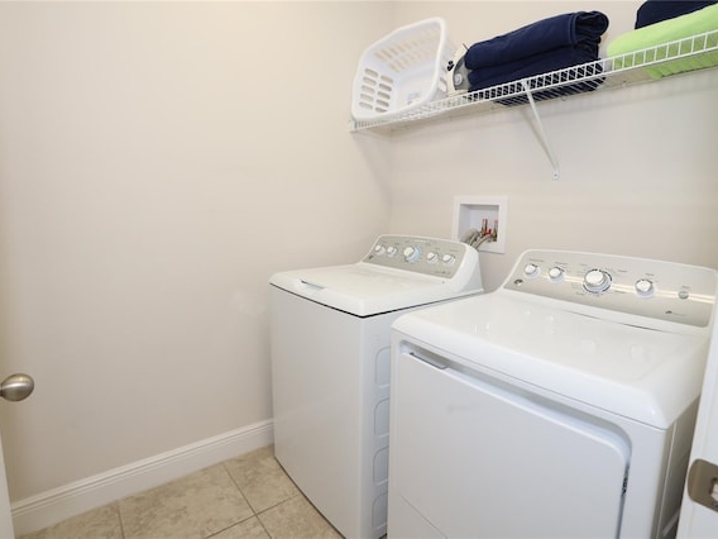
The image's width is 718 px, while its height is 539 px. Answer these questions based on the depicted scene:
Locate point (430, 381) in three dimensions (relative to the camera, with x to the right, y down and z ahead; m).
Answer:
(0.18, 0.29, 1.02)

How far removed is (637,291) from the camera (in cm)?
110

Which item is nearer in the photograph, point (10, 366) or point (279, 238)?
point (10, 366)

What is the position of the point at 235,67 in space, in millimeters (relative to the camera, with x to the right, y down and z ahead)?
(-518, -846, 1646)

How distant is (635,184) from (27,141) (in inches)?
78.5

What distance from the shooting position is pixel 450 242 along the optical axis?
161 cm

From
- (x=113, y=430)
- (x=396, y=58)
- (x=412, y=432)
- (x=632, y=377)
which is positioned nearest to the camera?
(x=632, y=377)

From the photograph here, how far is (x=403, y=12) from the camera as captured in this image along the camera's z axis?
2.07 meters

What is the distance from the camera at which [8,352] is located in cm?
131

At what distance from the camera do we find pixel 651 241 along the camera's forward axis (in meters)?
1.29

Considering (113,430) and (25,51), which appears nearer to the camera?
(25,51)

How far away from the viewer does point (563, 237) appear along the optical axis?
150 cm

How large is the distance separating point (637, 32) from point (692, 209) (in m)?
0.53

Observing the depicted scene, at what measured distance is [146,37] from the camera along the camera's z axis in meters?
1.44

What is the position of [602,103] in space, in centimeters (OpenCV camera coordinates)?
(82, -56, 136)

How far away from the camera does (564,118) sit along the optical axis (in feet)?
4.78

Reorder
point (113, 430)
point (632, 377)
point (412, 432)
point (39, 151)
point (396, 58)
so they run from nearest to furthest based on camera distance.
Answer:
1. point (632, 377)
2. point (412, 432)
3. point (39, 151)
4. point (113, 430)
5. point (396, 58)

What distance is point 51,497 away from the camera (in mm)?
1438

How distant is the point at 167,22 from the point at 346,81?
2.71ft

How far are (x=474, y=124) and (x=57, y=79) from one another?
1.58 metres

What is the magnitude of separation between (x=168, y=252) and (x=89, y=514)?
3.47ft

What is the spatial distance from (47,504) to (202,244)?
1110 millimetres

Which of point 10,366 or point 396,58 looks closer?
point 10,366
